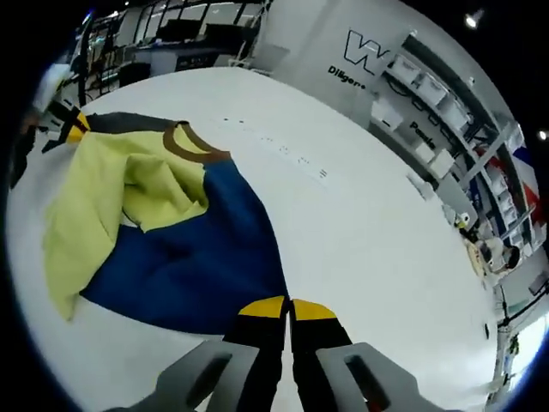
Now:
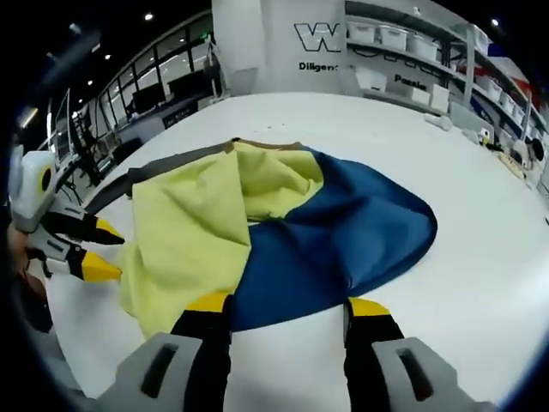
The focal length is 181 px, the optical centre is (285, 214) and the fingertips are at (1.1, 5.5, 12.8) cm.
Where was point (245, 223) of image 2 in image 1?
[117, 222]
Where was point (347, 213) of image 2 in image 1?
[192, 255]
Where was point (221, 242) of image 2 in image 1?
[99, 228]
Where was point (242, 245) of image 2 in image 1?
[110, 239]
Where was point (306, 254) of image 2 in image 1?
[144, 274]
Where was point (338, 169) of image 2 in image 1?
[223, 205]
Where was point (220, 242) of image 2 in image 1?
[98, 227]
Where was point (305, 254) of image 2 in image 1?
[144, 273]
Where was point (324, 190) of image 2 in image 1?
[200, 219]
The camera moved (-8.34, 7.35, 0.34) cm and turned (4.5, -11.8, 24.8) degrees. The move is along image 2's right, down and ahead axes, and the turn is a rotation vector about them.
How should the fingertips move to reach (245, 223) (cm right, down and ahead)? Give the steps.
In image 1: (117, 222)
Lens distortion: too large to triangulate
Depth by eye ≈ 14.6 cm
Right of the camera = (x − centre x) × depth / focal length = (245 − 285) × 14.6 / 181 = -3.2 cm
Down from the camera = (y − centre y) × depth / focal length = (223 − 214) × 14.6 / 181 = 0.7 cm
From the fingertips = (right, down, depth) − fingertips = (-3.2, 0.7, 14.6) − (1.1, 5.5, 12.8) = (-4.3, -4.8, 1.8) cm
Between the fingers? no
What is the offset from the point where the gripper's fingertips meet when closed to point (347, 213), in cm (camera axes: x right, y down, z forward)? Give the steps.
In image 1: (192, 255)
Lens distortion: too large to triangulate
Depth by eye ≈ 16.0 cm
Right of the camera ≈ 5.8 cm
Down from the camera ≈ -0.1 cm
From the fingertips = (right, down, depth) − fingertips = (5.8, -0.1, 16.0) − (1.1, 5.5, 12.8) = (4.7, -5.6, 3.2) cm
Between the fingers? no
